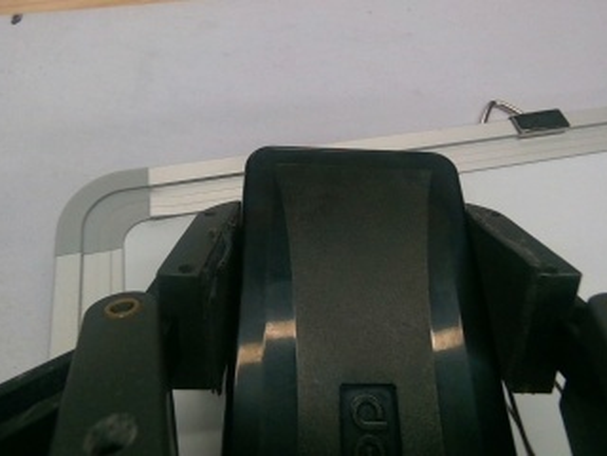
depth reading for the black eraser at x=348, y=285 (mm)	76
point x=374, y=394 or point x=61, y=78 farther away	point x=61, y=78
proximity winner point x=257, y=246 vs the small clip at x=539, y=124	point x=257, y=246
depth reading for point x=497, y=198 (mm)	128
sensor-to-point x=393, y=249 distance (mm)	81
